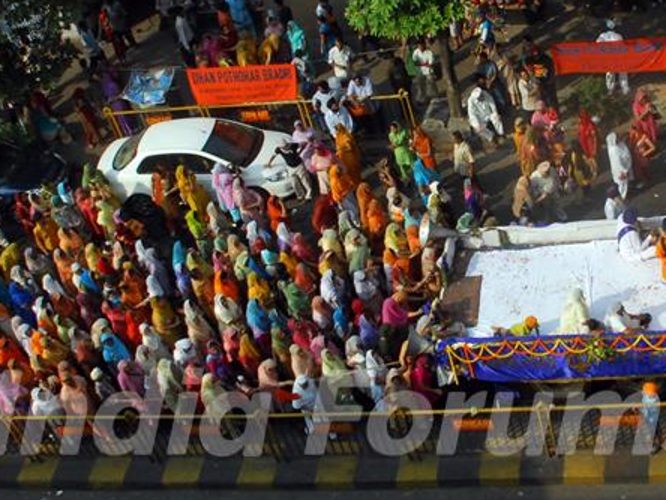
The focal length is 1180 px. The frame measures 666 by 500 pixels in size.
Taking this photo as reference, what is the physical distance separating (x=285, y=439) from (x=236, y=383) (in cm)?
94

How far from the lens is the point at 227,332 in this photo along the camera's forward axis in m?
14.4

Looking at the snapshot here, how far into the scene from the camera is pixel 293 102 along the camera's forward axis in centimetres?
2023

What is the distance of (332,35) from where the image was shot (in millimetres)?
22170

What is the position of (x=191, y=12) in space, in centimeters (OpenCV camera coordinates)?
(-288, -481, 2409)

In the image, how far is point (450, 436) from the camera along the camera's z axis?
1393 cm

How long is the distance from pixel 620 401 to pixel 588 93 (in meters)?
6.76

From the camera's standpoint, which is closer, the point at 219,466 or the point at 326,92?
the point at 219,466

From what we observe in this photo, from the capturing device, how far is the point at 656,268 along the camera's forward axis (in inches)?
562

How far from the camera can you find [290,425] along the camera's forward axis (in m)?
14.5

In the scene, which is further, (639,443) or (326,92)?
(326,92)

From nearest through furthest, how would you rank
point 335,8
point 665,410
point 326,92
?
point 665,410
point 326,92
point 335,8

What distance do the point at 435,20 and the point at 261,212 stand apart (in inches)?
159

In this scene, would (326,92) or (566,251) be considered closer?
(566,251)

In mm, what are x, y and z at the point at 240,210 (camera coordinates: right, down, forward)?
(-1359, -574, 17438)

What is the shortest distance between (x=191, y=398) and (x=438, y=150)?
24.4ft

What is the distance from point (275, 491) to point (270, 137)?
269 inches

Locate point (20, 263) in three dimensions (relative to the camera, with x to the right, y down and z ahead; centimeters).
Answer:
(-465, 20, 1766)

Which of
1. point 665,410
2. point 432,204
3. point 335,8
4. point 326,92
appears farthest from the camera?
point 335,8

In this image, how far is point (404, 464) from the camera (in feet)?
46.0

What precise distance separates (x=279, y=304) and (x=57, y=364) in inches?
116

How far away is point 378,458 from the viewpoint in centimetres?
1416

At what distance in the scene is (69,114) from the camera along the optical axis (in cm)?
2379
